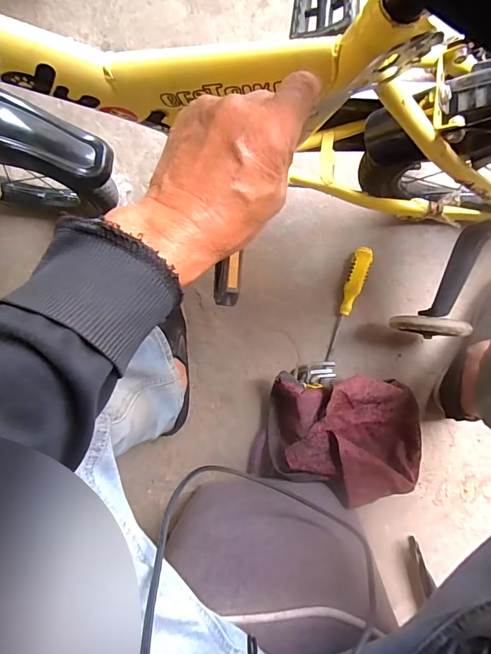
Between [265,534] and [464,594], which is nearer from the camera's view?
[464,594]

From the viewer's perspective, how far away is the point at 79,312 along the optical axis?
18.9 centimetres

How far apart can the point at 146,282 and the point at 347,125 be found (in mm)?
350

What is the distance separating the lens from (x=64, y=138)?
0.38 m

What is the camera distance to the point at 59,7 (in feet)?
2.04

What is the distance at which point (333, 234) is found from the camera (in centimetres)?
64.8

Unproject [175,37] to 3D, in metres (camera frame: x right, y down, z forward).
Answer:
(-0.107, -0.443, 0.616)

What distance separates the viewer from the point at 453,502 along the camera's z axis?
686 mm

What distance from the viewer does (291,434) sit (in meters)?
0.63

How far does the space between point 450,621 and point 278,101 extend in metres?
0.37

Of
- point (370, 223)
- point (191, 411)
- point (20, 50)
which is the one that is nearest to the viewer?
point (20, 50)

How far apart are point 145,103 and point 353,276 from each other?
0.41 m

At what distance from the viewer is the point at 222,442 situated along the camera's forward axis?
0.70 m

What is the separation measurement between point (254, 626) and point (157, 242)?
1.234ft

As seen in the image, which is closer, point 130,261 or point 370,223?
point 130,261

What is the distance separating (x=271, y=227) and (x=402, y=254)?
8.49 inches

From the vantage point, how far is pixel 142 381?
0.50 m

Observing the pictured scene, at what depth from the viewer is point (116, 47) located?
0.63 meters

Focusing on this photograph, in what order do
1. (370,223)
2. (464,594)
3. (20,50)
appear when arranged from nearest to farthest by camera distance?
(20,50) < (464,594) < (370,223)

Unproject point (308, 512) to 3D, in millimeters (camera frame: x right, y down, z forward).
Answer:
(84, 248, 536)

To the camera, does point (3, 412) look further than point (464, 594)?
No

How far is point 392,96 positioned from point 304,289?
1.307ft

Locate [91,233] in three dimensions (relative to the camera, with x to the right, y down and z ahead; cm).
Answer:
(-7.8, -4.7, 20.2)
